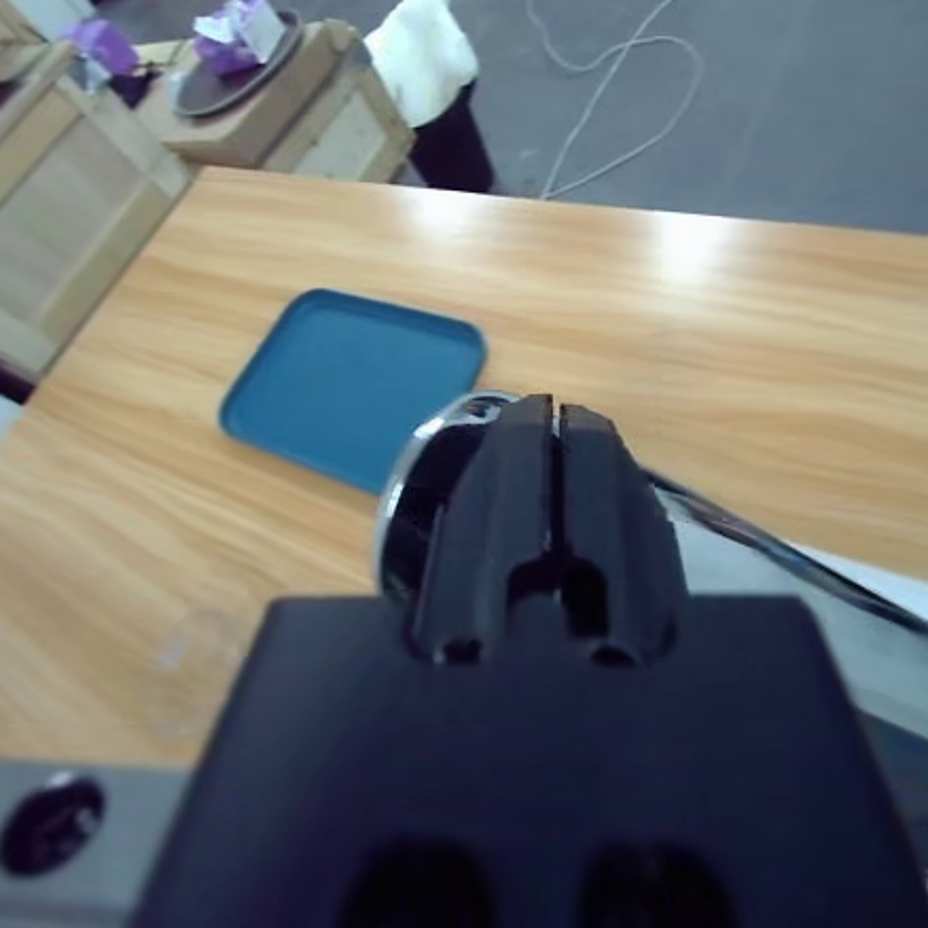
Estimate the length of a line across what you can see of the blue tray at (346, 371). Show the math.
Physical span: about 16.5 cm
Edge pixels: (318, 469), (385, 303)
Span in pixels = sqrt((385 - 318)^2 + (469 - 303)^2) = 179 px
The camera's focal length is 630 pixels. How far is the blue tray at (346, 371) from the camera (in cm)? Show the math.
Distance from the camera = focal length * physical span / span in pixels = 630 * 16.5 / 179 = 58.1 cm
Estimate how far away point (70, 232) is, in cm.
103.6
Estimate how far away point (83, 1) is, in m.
3.78
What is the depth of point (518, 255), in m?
0.57
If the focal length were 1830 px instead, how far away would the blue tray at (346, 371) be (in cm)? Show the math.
Distance from the camera = focal length * physical span / span in pixels = 1830 * 16.5 / 179 = 168.7 cm
